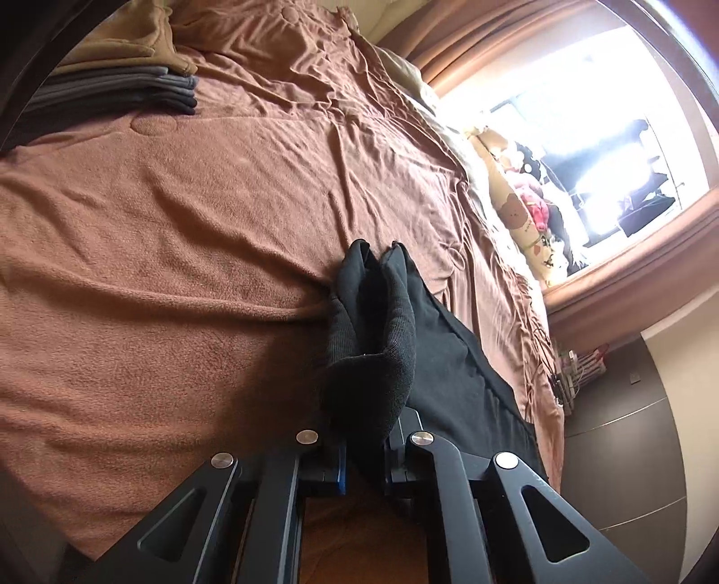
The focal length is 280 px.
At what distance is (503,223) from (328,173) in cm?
146.5

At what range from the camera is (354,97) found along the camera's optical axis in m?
0.550

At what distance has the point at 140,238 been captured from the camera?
149mm

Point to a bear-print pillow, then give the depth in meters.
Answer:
[521,220], 1.415 meters

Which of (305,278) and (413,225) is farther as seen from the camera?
(413,225)

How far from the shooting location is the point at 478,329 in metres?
0.492

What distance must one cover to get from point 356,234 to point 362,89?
620 millimetres

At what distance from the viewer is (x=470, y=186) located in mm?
862

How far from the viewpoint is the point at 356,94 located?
57.7 centimetres

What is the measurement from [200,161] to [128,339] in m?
0.184

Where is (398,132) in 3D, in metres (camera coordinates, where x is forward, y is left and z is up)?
(0.676, -0.110, 0.516)

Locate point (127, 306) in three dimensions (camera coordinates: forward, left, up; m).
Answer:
(0.123, 0.142, 0.003)

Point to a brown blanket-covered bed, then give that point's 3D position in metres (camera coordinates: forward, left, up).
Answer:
(189, 252), at (0.175, 0.128, 0.044)

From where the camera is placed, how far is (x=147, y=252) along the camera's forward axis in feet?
0.494

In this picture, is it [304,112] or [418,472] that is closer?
[418,472]

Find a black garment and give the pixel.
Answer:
(454, 378)

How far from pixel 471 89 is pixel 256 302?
168.8 centimetres

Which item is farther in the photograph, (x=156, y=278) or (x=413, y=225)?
(x=413, y=225)

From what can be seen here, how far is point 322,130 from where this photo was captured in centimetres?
41.3

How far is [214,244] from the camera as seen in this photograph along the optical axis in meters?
0.192
